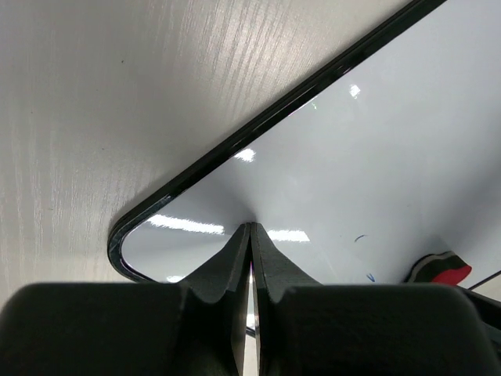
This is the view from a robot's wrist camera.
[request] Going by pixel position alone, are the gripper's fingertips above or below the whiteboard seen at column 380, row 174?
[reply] below
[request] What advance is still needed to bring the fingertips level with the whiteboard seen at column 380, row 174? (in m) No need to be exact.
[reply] 0.03 m
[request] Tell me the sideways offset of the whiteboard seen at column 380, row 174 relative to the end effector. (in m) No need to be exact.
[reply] right: 0.07 m
